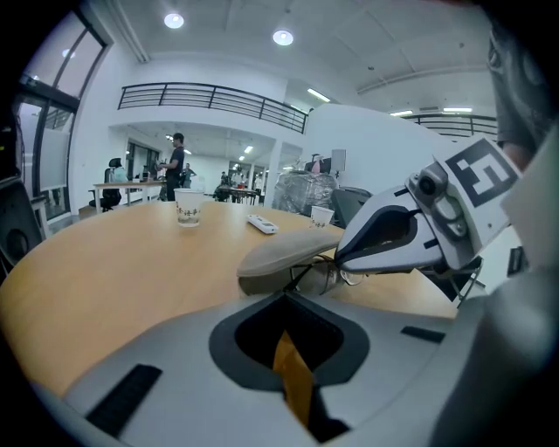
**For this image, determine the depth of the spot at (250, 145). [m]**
4.044 m

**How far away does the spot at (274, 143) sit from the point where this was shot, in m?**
3.491 m

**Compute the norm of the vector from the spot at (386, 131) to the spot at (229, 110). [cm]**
361.9 cm

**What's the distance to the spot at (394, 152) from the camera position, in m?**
1.494 m

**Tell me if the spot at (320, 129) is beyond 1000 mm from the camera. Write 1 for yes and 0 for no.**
1

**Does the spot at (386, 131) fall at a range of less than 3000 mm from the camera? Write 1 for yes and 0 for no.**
1

